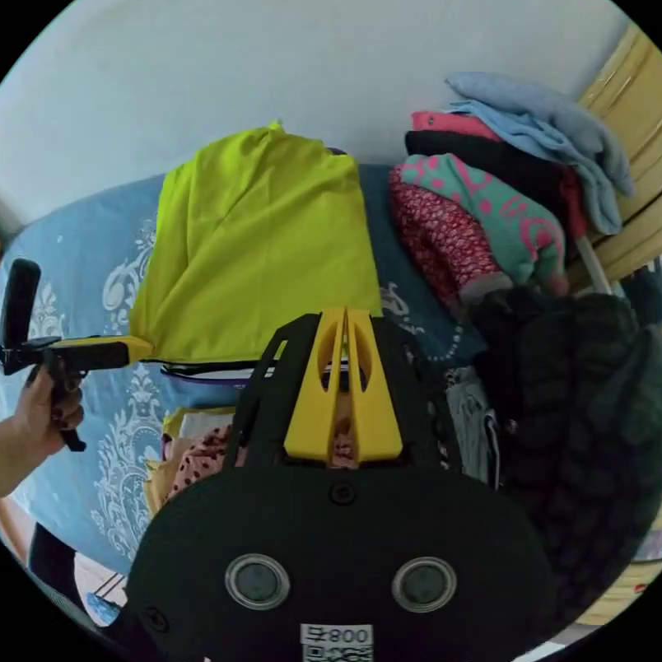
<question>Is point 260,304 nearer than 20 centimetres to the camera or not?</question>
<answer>no</answer>
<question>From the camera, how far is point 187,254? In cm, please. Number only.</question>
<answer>29.6</answer>
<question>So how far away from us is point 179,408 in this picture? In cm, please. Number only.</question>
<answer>37.7</answer>
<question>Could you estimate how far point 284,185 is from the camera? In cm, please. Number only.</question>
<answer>33.9</answer>
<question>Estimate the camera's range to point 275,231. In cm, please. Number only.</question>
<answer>31.6</answer>
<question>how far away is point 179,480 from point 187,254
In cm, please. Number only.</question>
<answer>30.6</answer>
